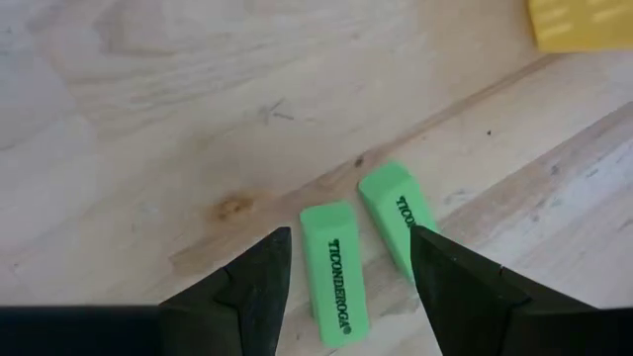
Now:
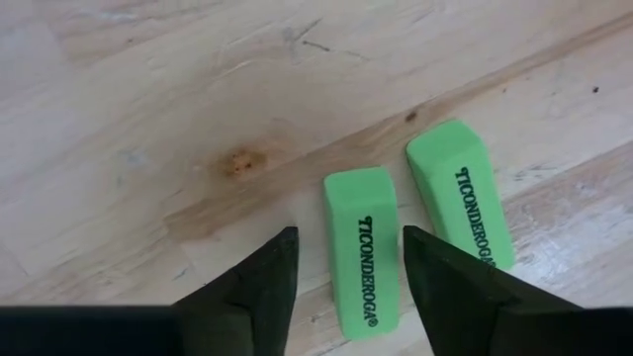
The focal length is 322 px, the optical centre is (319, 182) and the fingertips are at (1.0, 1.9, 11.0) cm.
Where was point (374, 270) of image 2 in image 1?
[344, 284]
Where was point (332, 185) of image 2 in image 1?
[306, 217]
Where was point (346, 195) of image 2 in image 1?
[318, 224]
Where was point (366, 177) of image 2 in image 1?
[329, 207]
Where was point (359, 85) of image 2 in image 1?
[317, 142]
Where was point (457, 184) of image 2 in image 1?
[398, 209]
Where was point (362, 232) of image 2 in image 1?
[332, 253]
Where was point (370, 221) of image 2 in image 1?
[337, 242]
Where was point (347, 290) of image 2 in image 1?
[324, 303]
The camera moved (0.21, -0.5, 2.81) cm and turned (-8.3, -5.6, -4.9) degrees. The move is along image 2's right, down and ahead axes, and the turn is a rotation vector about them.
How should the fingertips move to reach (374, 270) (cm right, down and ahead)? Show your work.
Match in image 1: (344, 284)
Lens distortion: small
With the camera's turn undone = (344, 284) rotated by (8.3, 5.6, 4.9) degrees = (368, 238)
Disparity in y = 238 - 270 = -32 px
Pixels from centre = 238 - 182 = 56 px
Depth = (focal length * move down - pixels from centre * move ahead) / disparity = (322 * (-0.5) - 56 * 2.81) / (-32) = (-161 - 157.36) / (-32) = -318.36 / (-32) = 9.9 cm
Right of the camera = (x - centre x) * depth / focal length = (374 - 319) * 9.9 / 322 = 1.7 cm
Down from the camera = (y - centre y) * depth / focal length = (270 - 182) * 9.9 / 322 = 2.7 cm
From the fingertips = (right, down, depth) - fingertips = (1.7, 2.7, 9.9) - (1.0, 1.9, 11.0) = (0.7, 0.8, -1.1) cm
Between the fingers? yes
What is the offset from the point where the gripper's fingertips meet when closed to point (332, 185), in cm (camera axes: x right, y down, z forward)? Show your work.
Match in image 1: (306, 217)
Lens distortion: small
With the camera's turn undone = (306, 217) rotated by (8.3, 5.6, 4.9) degrees = (337, 170)
Disparity in y = 170 - 185 = -15 px
Pixels from centre = 170 - 182 = -12 px
Depth = (focal length * move down - pixels from centre * move ahead) / disparity = (322 * (-0.5) - (-12) * 2.81) / (-15) = (-161 - (-33.72)) / (-15) = -127.28 / (-15) = 8.5 cm
Right of the camera = (x - centre x) * depth / focal length = (332 - 319) * 8.5 / 322 = 0.3 cm
Down from the camera = (y - centre y) * depth / focal length = (185 - 182) * 8.5 / 322 = 0.1 cm
From the fingertips = (right, down, depth) - fingertips = (0.3, 0.1, 8.5) - (1.0, 1.9, 11.0) = (-0.7, -1.8, -2.5) cm
Between the fingers? no
